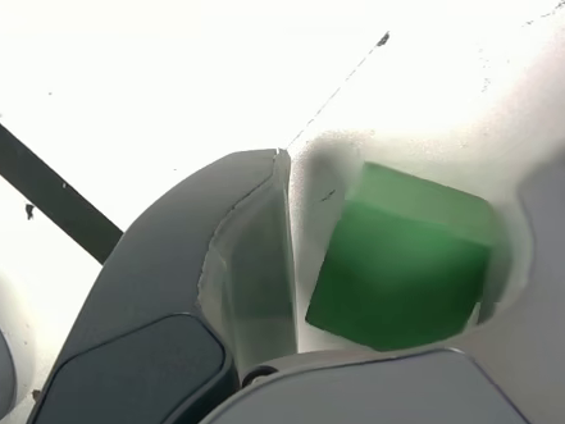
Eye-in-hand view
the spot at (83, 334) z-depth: 75mm
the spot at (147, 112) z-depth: 177mm
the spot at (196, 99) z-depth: 170mm
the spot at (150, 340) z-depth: 72mm
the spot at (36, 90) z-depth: 187mm
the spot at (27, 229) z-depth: 210mm
